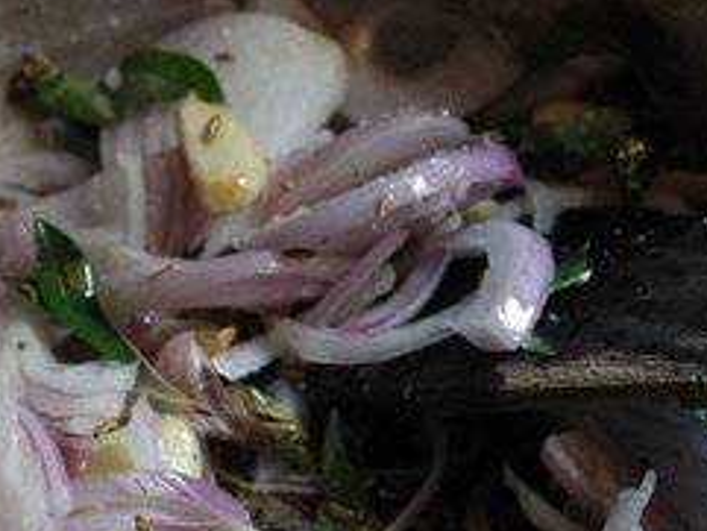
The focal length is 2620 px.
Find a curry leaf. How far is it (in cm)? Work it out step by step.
Pixel: (124, 89)
Edges: (30, 101), (212, 74)
Span in pixels = √((212 − 30)² + (101 − 74)²) = 184 px
Actual span ≈ 3.2 cm
Distance from the camera = focal length × actual span / span in pixels = 2620 × 3.2 / 184 = 45.6 cm
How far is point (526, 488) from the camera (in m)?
0.414
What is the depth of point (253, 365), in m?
0.430
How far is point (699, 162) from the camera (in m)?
0.460
